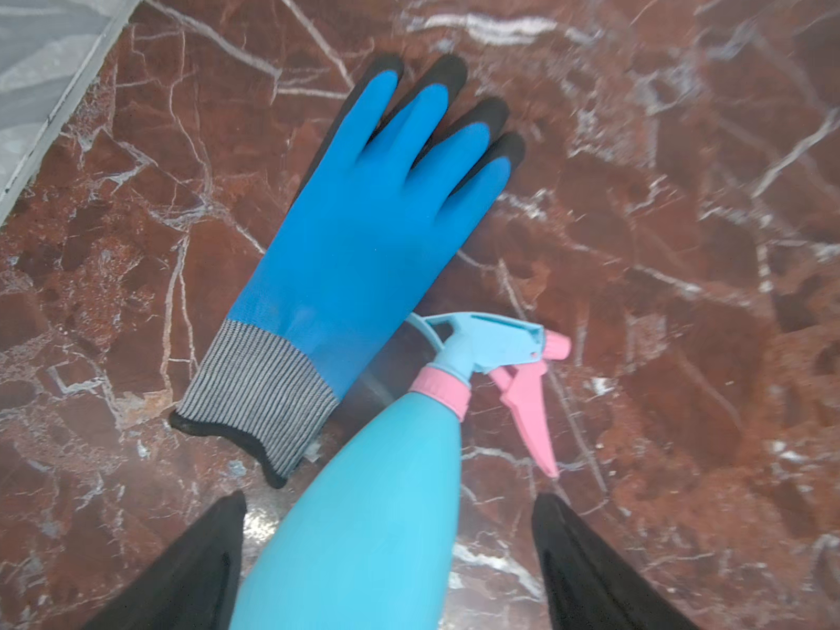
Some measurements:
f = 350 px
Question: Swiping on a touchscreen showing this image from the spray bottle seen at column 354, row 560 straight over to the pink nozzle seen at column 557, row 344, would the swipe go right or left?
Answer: Right.

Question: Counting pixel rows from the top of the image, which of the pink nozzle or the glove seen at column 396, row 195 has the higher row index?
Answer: The pink nozzle.

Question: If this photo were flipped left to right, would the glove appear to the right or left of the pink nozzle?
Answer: Right.

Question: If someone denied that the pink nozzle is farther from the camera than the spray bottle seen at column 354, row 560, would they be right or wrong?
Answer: Wrong.

